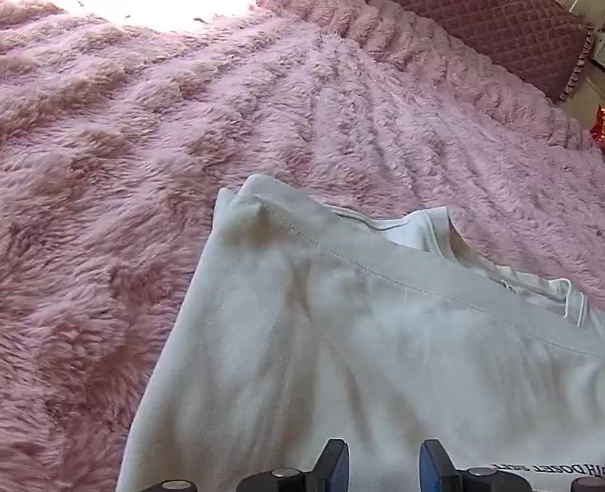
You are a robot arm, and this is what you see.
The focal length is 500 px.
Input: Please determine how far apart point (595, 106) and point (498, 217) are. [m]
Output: 1.608 m
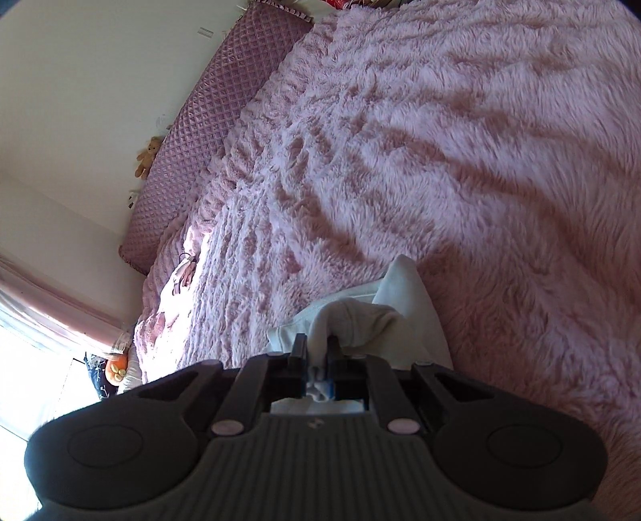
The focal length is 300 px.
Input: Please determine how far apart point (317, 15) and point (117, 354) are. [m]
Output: 2.214 m
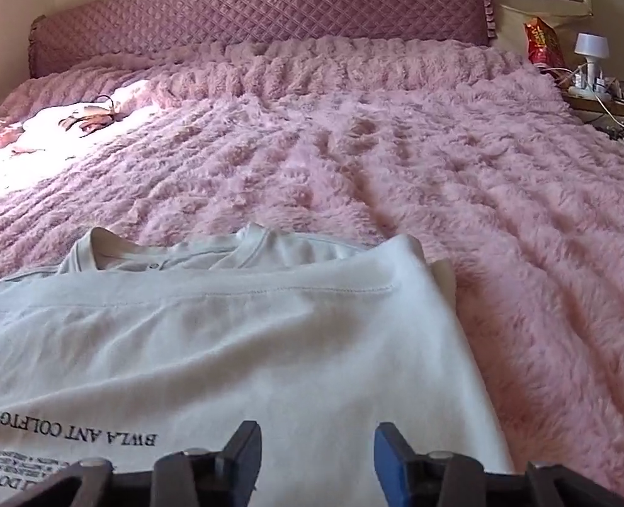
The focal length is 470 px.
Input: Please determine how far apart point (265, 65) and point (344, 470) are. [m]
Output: 1.460 m
